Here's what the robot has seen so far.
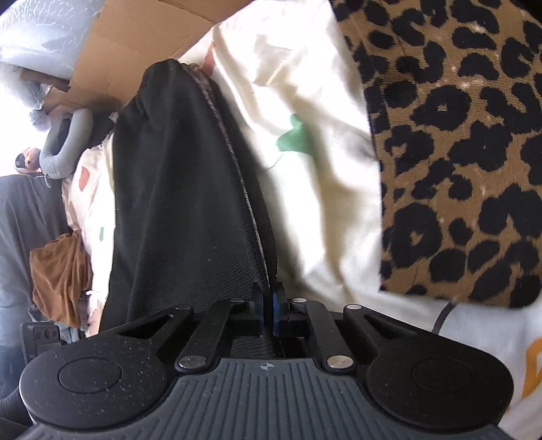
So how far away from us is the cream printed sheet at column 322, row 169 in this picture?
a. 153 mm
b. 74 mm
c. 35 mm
a
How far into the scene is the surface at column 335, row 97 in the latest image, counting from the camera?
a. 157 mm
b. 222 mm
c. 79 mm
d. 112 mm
a
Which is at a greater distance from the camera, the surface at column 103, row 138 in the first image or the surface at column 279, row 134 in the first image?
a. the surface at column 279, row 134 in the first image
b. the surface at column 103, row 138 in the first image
b
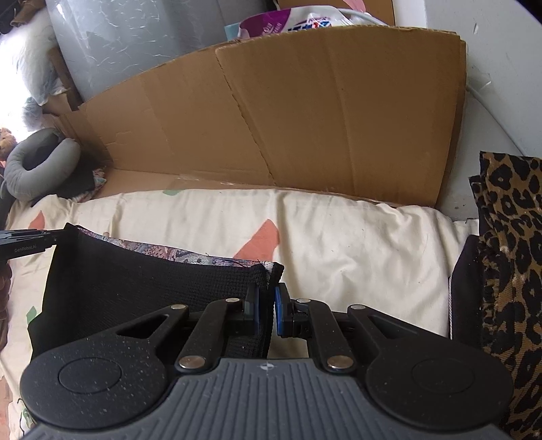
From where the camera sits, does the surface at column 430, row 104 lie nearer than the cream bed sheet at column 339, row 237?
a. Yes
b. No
a
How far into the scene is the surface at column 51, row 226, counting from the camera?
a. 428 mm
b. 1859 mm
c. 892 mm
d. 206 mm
a
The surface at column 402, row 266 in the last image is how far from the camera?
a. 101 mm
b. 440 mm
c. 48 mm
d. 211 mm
d
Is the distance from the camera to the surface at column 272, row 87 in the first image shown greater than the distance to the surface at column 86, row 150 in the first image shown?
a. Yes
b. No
b
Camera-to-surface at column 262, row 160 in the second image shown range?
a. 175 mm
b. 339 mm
b
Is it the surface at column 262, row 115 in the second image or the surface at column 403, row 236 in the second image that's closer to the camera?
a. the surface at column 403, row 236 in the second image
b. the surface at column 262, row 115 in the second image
a
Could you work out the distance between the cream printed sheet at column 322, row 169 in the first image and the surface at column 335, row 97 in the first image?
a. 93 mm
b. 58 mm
b
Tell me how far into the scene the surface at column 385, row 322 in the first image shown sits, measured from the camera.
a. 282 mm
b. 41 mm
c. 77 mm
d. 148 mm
c
